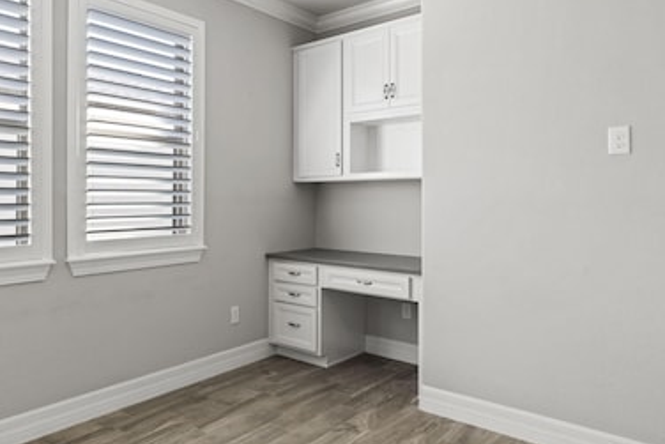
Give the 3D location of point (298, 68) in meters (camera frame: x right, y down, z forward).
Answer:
(-0.29, -1.22, 4.18)

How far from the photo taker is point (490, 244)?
117 inches

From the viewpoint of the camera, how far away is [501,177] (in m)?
2.91

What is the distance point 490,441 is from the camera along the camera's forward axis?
9.39ft

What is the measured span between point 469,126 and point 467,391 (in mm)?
1446

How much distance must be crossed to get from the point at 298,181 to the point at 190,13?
1.53 meters

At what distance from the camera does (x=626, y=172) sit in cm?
258

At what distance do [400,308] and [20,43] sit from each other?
3056 millimetres

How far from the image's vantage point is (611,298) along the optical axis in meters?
2.65

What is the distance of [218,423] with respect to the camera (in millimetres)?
2896

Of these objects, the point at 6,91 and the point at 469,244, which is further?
the point at 469,244

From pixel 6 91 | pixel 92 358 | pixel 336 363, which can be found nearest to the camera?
pixel 6 91

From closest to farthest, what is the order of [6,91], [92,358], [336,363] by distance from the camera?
1. [6,91]
2. [92,358]
3. [336,363]

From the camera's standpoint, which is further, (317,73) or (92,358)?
(317,73)

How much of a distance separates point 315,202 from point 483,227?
1833mm

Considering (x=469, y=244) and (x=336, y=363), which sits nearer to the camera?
(x=469, y=244)

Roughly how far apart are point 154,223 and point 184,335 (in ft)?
2.52

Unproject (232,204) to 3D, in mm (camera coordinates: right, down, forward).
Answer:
(-717, -128, 3733)

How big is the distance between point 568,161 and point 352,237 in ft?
6.42

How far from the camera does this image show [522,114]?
112 inches

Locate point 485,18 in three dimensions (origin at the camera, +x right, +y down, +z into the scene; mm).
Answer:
(798, -1086, 2931)

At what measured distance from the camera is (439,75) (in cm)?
310

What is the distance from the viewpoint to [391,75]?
145 inches
